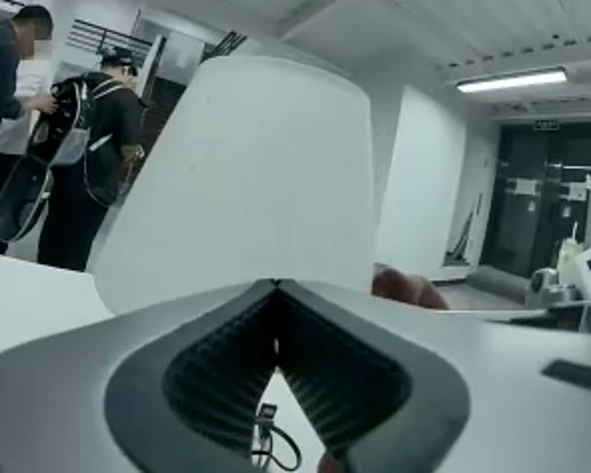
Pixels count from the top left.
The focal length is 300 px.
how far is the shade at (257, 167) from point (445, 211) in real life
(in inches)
165.8
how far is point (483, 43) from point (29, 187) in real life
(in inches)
160.3
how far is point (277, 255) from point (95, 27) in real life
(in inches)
323.7
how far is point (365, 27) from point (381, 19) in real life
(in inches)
10.0
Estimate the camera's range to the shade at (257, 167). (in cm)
16.6
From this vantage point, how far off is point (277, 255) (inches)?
6.6
